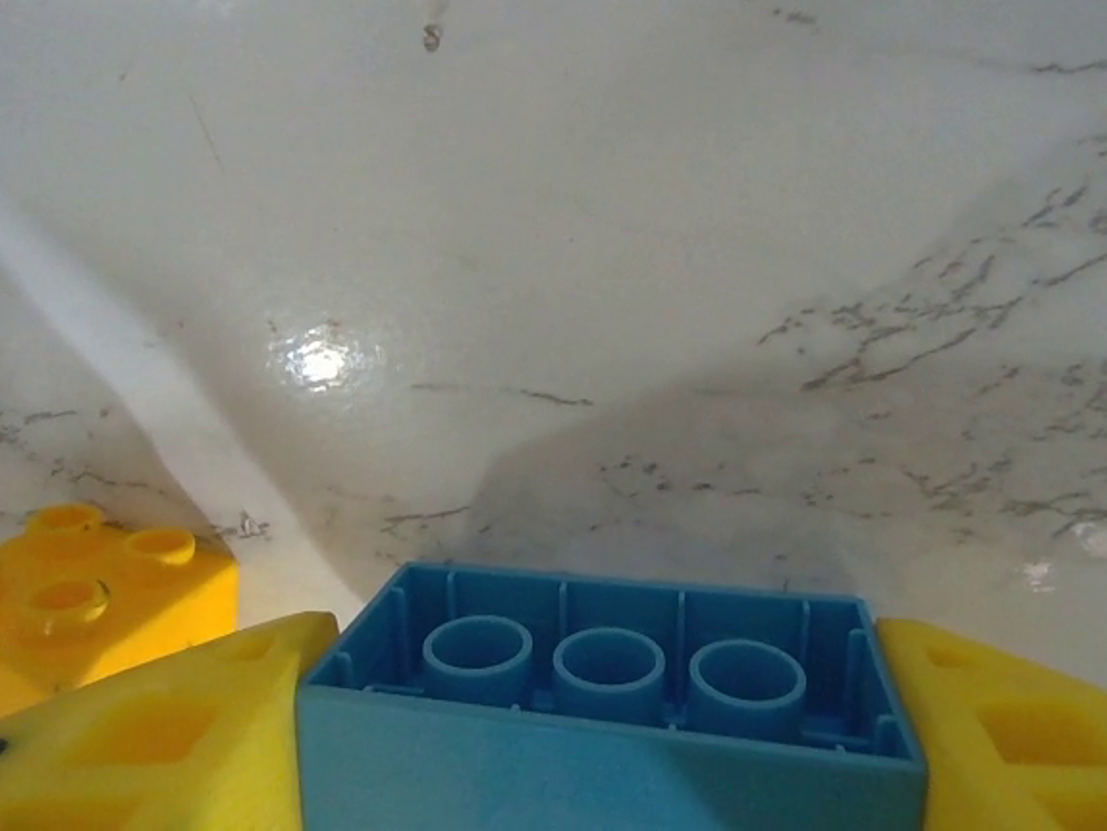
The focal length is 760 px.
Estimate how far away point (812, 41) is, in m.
0.087
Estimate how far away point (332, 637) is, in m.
0.095
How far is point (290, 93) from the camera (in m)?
0.100
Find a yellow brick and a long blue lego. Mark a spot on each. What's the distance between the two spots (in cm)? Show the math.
Yellow brick: at (85, 598), depth ≈ 9.7 cm
Long blue lego: at (600, 658), depth ≈ 9.1 cm
Difference across the image ≈ 6.6 cm
Depth difference = 9.7 - 9.1 = 0.6 cm
Distance = sqrt(difference across the image^2 + depth difference^2) = sqrt(6.6^2 + 0.6^2) = 6.6 cm
